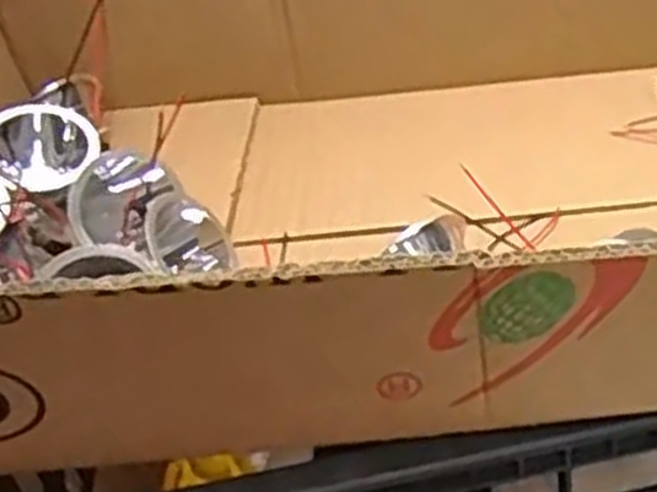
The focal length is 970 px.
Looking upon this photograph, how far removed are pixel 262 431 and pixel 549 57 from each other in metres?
0.239

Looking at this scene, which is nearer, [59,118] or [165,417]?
[165,417]

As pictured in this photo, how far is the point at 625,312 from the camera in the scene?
268 millimetres

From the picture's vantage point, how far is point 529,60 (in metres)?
0.452

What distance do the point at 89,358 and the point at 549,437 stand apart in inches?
5.55

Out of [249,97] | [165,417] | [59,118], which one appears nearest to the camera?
[165,417]

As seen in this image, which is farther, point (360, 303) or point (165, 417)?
point (165, 417)

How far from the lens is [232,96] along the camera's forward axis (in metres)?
0.470

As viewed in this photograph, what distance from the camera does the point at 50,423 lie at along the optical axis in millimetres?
309

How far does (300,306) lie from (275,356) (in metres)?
0.022

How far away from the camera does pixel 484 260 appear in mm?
256

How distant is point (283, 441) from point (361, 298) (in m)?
0.066

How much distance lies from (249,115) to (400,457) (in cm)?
20.8

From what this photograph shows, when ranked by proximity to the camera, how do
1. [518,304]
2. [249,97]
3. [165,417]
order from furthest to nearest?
[249,97]
[165,417]
[518,304]

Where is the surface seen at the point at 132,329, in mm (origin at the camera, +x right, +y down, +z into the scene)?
(-52, 22, 279)

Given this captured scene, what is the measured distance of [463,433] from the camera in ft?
1.010

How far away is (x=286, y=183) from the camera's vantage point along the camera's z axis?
0.432 metres

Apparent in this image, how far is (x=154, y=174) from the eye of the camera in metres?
0.368

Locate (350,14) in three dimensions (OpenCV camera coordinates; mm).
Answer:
(10, -107, 443)

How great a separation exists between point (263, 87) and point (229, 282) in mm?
222

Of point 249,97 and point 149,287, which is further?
point 249,97

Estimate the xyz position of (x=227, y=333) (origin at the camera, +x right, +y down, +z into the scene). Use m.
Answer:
(-0.027, 0.023, 0.277)

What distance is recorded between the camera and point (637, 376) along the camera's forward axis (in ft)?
0.948
